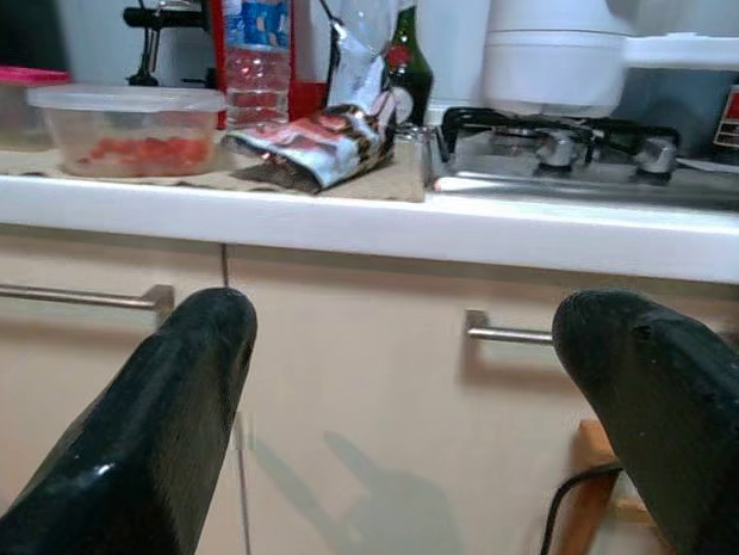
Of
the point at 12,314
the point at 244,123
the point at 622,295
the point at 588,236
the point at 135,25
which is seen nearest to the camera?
the point at 622,295

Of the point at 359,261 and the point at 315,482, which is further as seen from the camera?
the point at 315,482

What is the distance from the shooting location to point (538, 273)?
341 millimetres

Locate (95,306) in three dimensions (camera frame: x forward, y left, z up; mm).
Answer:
(386, 218, -23)

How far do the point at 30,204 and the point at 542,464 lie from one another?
44.9cm

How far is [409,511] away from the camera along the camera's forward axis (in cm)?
45.3

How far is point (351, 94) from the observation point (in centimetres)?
43.5

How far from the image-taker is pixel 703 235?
315 mm

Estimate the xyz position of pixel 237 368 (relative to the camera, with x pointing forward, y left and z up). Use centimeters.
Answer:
(9.0, 2.4, -1.7)

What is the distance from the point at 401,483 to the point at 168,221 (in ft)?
0.979

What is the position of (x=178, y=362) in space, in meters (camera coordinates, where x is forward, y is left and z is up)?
(0.070, 0.027, -0.012)

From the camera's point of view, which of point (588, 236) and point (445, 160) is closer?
point (588, 236)

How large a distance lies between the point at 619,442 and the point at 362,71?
16.82 inches

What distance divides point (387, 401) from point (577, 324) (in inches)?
12.61

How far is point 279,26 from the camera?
0.481 m

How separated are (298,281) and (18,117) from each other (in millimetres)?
318

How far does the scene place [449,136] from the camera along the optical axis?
20.55 inches

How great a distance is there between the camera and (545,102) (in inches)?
23.55

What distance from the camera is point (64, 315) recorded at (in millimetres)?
399

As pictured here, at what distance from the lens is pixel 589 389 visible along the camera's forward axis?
9.4 cm

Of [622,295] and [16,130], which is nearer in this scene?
[622,295]

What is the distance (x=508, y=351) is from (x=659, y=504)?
299 millimetres

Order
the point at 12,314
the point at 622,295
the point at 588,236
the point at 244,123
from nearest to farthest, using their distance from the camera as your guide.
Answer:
the point at 622,295
the point at 588,236
the point at 12,314
the point at 244,123
